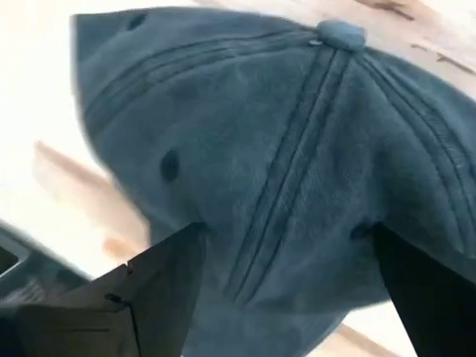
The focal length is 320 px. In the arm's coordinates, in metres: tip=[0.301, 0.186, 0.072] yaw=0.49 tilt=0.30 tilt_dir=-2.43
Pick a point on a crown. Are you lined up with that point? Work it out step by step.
Crown: at (319, 158)
Where the gripper would land: (296, 233)
Gap right in the picture: about 0.005 m
Gap up in the picture: about 0.027 m
Picture right, in the arm's axes = (cos(yaw), sin(yaw)) = (cos(0.49), sin(0.49)) = (0.882, 0.471)
Picture up, in the arm's axes = (-sin(yaw), cos(yaw)) = (-0.471, 0.882)
Move = gap right * picture right + gap up * picture up = 0.005 * (0.882, 0.471) + 0.027 * (-0.471, 0.882) = (-0.008, 0.026) m
Target = tip + move = (0.301, 0.186) + (-0.008, 0.026) = (0.293, 0.212) m
Length of the move = sqrt((-0.008)^2 + 0.026^2) = 0.027 m
Lined up (within 0.02 m)? 0.027 >= 0.02, so no
